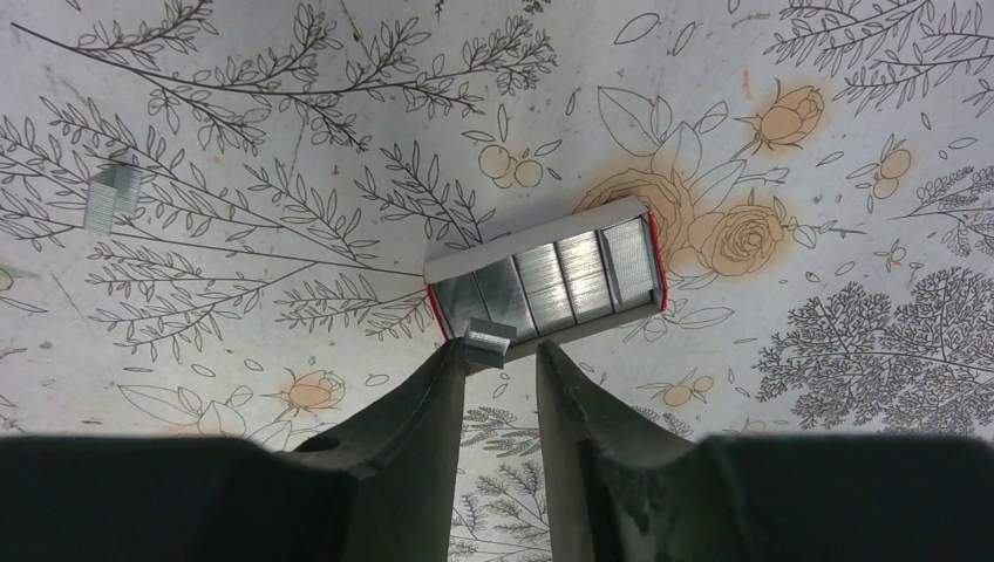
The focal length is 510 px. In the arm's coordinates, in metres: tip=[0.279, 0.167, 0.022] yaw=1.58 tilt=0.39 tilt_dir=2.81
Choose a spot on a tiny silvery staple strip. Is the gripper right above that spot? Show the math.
Tiny silvery staple strip: at (487, 340)
Going straight down, the gripper lands at: (498, 347)
Error right in the picture ≈ -0.003 m
Error up in the picture ≈ 0.003 m
Picture right, in the arm's axes = (cos(yaw), sin(yaw)) = (cos(1.58), sin(1.58)) = (-0.009, 1.000)
Picture up, in the arm's axes = (-sin(yaw), cos(yaw)) = (-1.000, -0.009)
Move = error right · picture right + error up · picture up = -0.003 · (-0.009, 1.000) + 0.003 · (-1.000, -0.009) = (-0.003, -0.003) m
Target = tip + move = (0.279, 0.167) + (-0.003, -0.003) = (0.276, 0.164) m
Distance to move = √((-0.003)² + (-0.003)²) = 0.004 m
Lined up (within 0.02 m)? 0.004 < 0.02, so yes
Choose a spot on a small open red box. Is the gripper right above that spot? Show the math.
Small open red box: at (545, 281)
Going straight down, the gripper lands at: (498, 347)
Error right in the picture ≈ 0.016 m
Error up in the picture ≈ 0.015 m
Picture right, in the arm's axes = (cos(yaw), sin(yaw)) = (cos(1.58), sin(1.58)) = (-0.009, 1.000)
Picture up, in the arm's axes = (-sin(yaw), cos(yaw)) = (-1.000, -0.009)
Move = error right · picture right + error up · picture up = 0.016 · (-0.009, 1.000) + 0.015 · (-1.000, -0.009) = (-0.015, 0.016) m
Target = tip + move = (0.279, 0.167) + (-0.015, 0.016) = (0.264, 0.183) m
Distance to move = √((-0.015)² + 0.016²) = 0.022 m
Lined up (within 0.02 m)? 0.022 ≥ 0.02, so no
